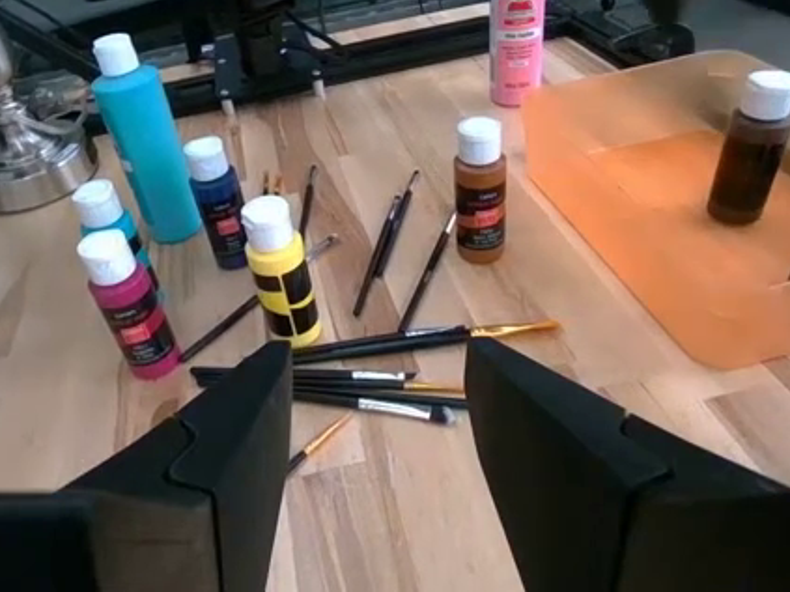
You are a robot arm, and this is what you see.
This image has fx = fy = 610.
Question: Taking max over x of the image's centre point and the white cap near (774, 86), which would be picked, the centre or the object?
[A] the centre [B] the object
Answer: [B] the object

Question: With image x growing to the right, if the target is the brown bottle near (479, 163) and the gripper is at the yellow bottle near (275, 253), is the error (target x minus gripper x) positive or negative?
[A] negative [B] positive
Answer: [B] positive

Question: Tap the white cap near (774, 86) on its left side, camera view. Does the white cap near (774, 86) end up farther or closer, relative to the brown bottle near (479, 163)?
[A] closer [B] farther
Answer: [B] farther

